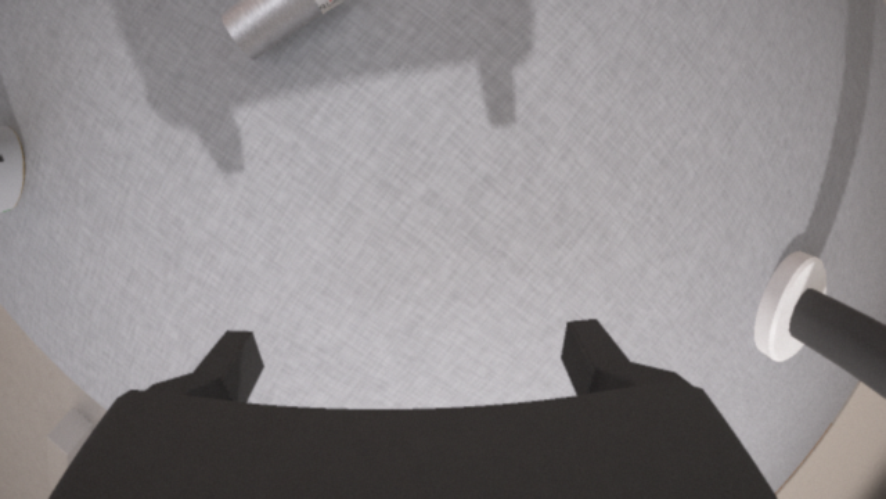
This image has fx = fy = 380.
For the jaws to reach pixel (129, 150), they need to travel 5.6 inches left, 2.4 inches up and 2.5 inches forward.
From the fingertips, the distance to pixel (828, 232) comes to 14.6 inches.
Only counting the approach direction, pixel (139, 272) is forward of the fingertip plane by 2.1 inches.
